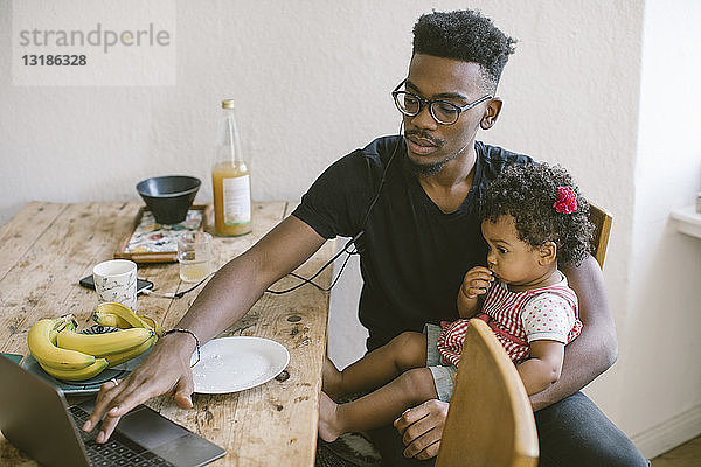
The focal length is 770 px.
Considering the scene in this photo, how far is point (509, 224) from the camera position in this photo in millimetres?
1530

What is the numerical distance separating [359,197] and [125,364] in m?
0.62

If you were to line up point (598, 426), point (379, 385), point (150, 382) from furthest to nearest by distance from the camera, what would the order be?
1. point (379, 385)
2. point (598, 426)
3. point (150, 382)

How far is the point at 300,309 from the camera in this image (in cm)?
156

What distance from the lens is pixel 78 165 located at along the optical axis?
2.23 meters

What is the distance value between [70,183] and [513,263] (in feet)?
4.44

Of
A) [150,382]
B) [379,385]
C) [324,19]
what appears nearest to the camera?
[150,382]

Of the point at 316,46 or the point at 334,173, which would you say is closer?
the point at 334,173

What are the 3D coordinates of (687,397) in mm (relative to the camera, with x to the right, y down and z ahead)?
(1103, 537, 2531)

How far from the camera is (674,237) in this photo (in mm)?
2324

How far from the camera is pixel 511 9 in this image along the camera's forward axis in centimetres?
213

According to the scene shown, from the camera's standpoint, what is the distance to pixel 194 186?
210 cm

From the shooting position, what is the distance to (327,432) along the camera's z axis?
150cm

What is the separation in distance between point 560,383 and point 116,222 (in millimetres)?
1236

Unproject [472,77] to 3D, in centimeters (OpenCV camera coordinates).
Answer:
(25, -32, 158)

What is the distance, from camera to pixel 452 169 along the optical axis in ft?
5.53

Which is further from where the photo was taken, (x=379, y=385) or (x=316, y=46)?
(x=316, y=46)

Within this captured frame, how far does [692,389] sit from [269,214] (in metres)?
1.51

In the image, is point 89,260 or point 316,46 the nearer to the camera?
point 89,260

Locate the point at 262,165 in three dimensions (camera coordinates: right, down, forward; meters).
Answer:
(-0.26, -0.20, 2.24)

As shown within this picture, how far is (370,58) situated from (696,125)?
97cm

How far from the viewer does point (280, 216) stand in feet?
6.93

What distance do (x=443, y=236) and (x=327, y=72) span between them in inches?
28.3
